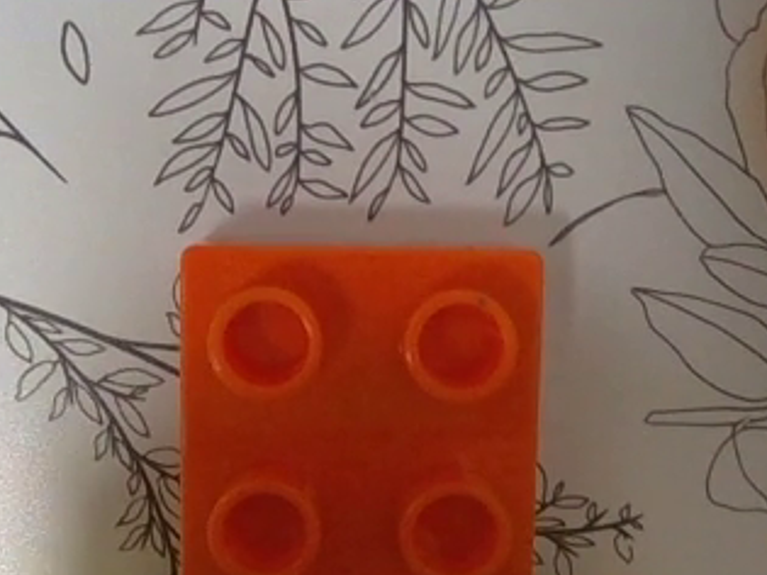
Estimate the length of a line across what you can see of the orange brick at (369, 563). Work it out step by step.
Physical size ≈ 3.1 cm
Edges: (182, 562), (533, 564)
Size in pixels = √((533 - 182)² + (564 - 562)²) = 351 px
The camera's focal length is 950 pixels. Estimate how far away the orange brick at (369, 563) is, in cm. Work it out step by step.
Depth = focal length × physical size / size in pixels = 950 × 3.1 / 351 = 8.4 cm
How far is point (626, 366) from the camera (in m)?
0.093
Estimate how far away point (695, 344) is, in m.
0.092
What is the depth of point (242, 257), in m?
0.081
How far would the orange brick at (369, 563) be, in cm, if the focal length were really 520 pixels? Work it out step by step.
Depth = focal length × physical size / size in pixels = 520 × 3.1 / 351 = 4.6 cm
